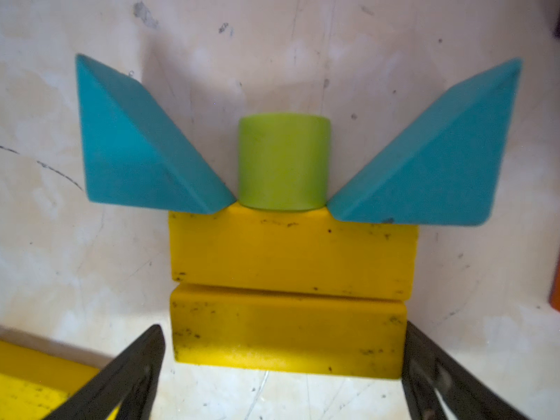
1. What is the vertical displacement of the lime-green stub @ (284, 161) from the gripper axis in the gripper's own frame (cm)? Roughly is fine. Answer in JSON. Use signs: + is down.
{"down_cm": -6}
